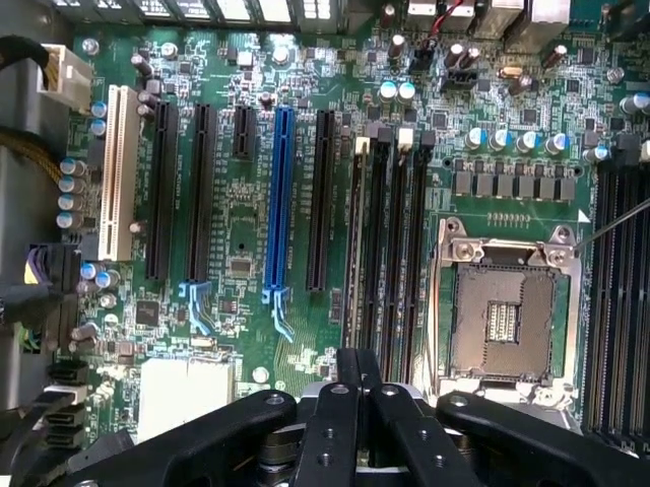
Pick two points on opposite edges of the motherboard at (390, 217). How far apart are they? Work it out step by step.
Actual size ≈ 27.5 cm
Edge pixels: (64, 232), (596, 209)
Size in the image = sqrt((596 - 64)^2 + (232 - 209)^2) = 532 px
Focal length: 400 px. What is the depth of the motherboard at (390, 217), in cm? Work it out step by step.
Distance = focal length * actual size / size in the image = 400 * 27.5 / 532 = 20.7 cm
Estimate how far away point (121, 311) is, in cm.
20.8
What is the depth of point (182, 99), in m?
0.207
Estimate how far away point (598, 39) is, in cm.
20.2
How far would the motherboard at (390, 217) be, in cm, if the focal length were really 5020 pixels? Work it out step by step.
Distance = focal length * actual size / size in the image = 5020 * 27.5 / 532 = 259.5 cm
